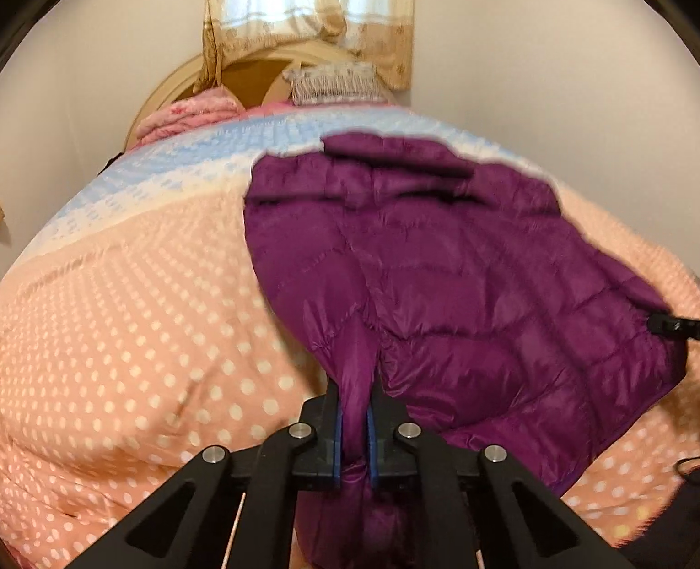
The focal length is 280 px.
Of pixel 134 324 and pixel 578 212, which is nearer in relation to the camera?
pixel 134 324

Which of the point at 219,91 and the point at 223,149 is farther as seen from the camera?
the point at 219,91

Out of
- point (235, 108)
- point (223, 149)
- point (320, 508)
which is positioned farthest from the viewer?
point (235, 108)

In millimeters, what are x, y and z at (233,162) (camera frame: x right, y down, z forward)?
(-250, -265, 529)

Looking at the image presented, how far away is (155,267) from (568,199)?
0.766 metres

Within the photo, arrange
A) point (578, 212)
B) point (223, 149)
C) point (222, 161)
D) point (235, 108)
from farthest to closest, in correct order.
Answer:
point (235, 108), point (223, 149), point (222, 161), point (578, 212)

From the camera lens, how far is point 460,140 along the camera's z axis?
758 mm

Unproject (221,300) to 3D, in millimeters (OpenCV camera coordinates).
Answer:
(-108, 13, 219)

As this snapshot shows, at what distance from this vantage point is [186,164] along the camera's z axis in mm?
577

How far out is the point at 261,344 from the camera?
0.189m

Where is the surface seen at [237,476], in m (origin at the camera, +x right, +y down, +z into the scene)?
(-0.031, 0.051, 0.059)

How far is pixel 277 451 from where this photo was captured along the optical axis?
65mm

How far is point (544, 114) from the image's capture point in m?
1.088

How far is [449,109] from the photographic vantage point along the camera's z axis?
1.749 metres

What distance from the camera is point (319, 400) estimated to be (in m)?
0.095

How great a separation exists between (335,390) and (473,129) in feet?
7.236

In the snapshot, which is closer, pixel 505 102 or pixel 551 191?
pixel 551 191

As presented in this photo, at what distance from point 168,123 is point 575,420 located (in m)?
1.616

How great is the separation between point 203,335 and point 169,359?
0.034 metres

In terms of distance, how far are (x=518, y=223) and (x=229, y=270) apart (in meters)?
0.332

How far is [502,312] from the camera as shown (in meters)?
0.193

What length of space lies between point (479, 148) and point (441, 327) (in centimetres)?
76.8

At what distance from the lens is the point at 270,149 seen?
594 mm
